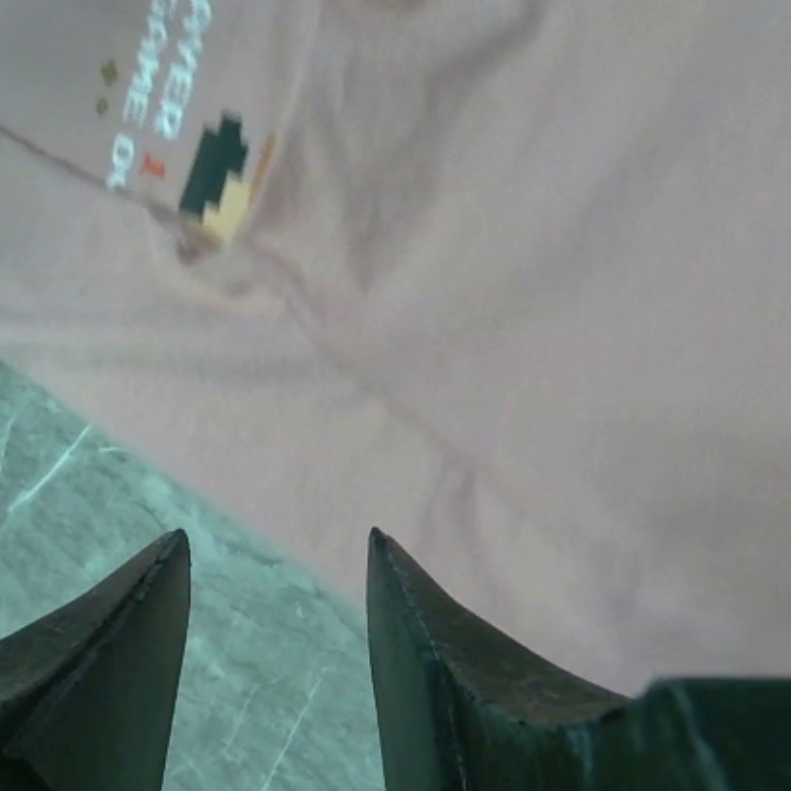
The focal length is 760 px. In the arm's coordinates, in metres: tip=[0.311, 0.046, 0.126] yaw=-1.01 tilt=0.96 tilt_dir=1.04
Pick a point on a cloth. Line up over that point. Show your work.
Cloth: pixel (541, 306)
Where the gripper would land: (483, 498)
Offset right in the picture: about 0.018 m
Offset up in the picture: about 0.059 m
Picture right, in the arm's axes = (cos(yaw), sin(yaw)) = (cos(-1.01), sin(-1.01)) = (0.532, -0.847)
Picture up, in the arm's axes = (-sin(yaw), cos(yaw)) = (0.847, 0.532)
Move = offset right * picture right + offset up * picture up = 0.018 * (0.532, -0.847) + 0.059 * (0.847, 0.532) = (0.060, 0.016) m
Goal = tip + move = (0.311, 0.046) + (0.060, 0.016) = (0.371, 0.062) m
Distance to move = sqrt(0.060^2 + 0.016^2) = 0.062 m
Lined up to begin with (within 0.02 m)? 0.062 >= 0.02, so no
